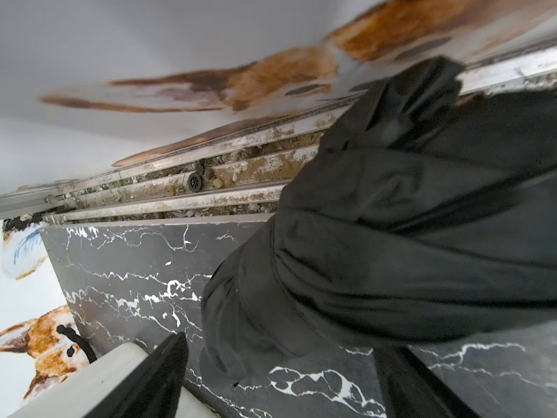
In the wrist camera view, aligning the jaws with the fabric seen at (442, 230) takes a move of 0.036 m right and 0.061 m up.
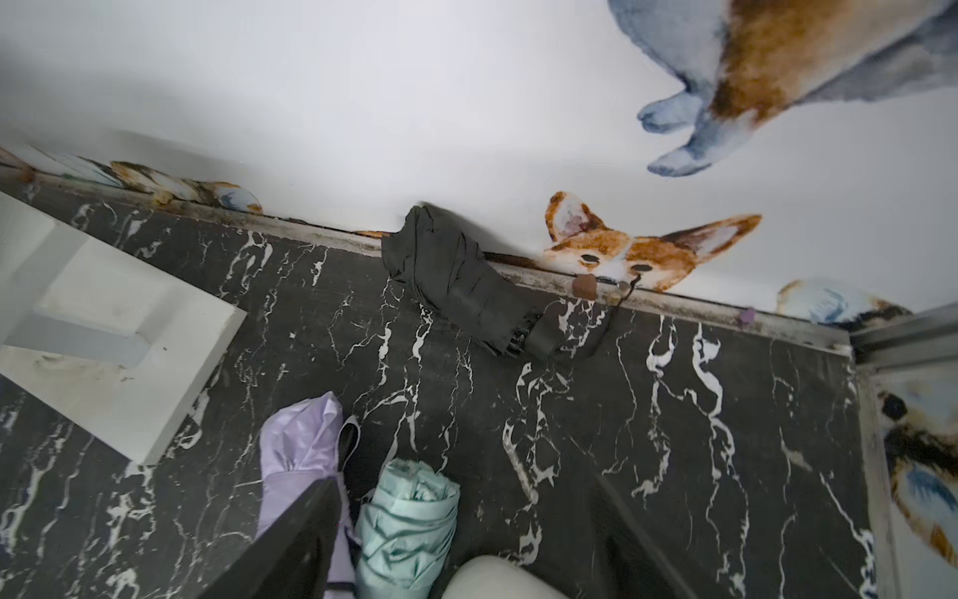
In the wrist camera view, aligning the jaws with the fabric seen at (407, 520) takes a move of 0.041 m left and 0.144 m down.
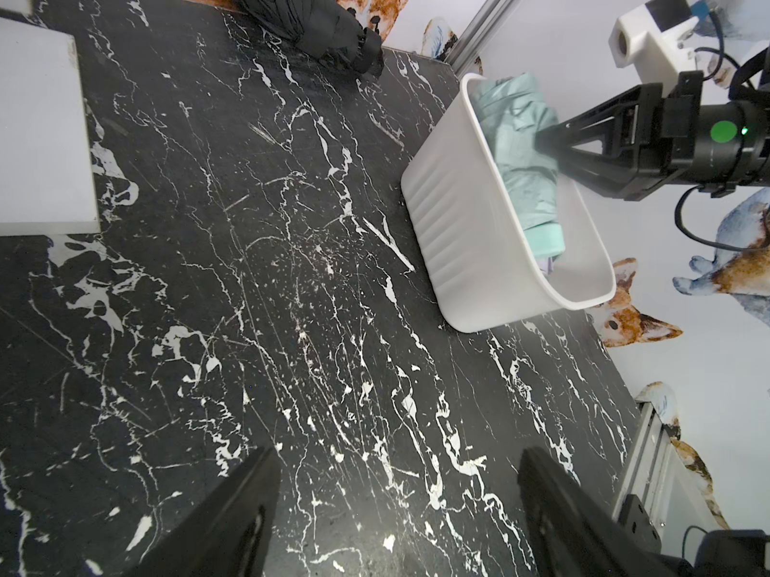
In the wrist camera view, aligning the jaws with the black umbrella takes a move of 0.094 m left and 0.165 m up.
